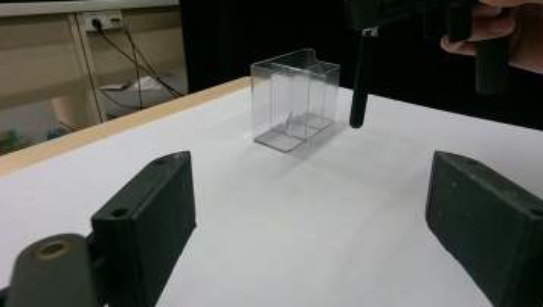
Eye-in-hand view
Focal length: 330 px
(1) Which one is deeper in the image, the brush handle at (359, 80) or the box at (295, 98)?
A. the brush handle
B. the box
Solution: B
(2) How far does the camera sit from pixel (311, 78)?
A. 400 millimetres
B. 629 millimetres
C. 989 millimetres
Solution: A
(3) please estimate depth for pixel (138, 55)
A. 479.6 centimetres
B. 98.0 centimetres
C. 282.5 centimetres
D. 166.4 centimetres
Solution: D
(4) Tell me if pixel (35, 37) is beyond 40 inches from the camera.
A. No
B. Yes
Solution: B
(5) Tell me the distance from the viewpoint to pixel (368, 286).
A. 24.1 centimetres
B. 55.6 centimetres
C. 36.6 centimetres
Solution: A
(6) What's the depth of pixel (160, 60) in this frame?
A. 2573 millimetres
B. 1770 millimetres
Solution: B
